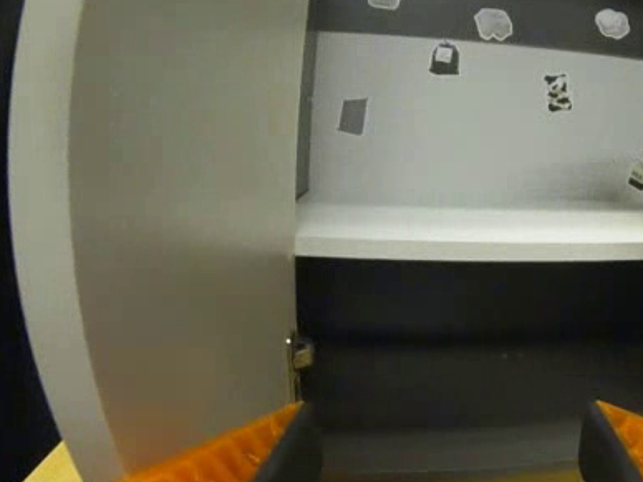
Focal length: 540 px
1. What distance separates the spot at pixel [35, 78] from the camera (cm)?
9 centimetres
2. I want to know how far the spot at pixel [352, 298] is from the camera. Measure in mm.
625 millimetres
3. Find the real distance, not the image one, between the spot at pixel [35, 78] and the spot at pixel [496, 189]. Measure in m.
0.63 metres
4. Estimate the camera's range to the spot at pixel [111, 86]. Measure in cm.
10 centimetres
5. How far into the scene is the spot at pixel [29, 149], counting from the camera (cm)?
9 centimetres
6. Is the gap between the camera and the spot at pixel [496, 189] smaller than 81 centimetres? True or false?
True
